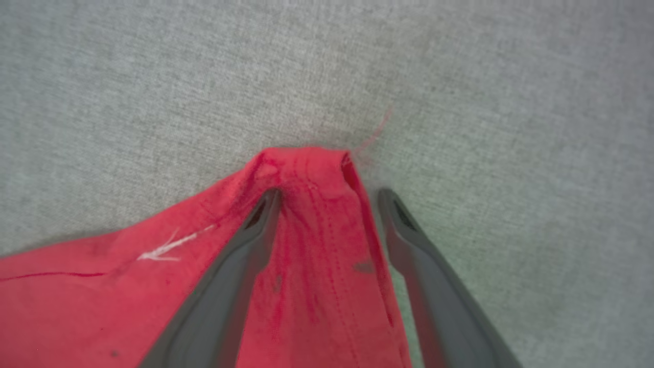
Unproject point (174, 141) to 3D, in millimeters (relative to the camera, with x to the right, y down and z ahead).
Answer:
(-56, -14, 91)

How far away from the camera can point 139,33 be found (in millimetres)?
85

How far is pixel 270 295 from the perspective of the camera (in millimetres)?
97

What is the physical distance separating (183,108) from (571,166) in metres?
0.157

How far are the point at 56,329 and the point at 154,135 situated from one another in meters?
0.086

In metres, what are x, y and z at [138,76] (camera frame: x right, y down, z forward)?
(-0.067, -0.037, 0.087)

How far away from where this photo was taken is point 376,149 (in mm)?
95

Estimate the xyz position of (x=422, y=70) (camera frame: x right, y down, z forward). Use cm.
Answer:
(3.6, -4.1, 9.2)

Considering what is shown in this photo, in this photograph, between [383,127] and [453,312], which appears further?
[383,127]

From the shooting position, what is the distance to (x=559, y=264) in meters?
0.108

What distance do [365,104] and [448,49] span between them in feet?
0.122

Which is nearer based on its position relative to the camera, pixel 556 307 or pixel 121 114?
pixel 121 114

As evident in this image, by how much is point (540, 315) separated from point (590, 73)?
108mm

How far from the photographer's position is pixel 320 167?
9.2cm

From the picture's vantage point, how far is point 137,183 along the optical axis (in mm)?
93

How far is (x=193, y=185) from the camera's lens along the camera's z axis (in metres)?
0.094

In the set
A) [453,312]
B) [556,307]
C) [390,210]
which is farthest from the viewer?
[556,307]

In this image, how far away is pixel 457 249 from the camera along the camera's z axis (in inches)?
4.05

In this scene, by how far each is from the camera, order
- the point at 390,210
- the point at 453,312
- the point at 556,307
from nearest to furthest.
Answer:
the point at 453,312, the point at 390,210, the point at 556,307

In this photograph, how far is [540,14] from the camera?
0.301 ft

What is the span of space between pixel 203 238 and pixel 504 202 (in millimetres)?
120

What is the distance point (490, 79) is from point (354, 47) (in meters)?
0.053

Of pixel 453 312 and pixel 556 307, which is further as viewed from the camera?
pixel 556 307
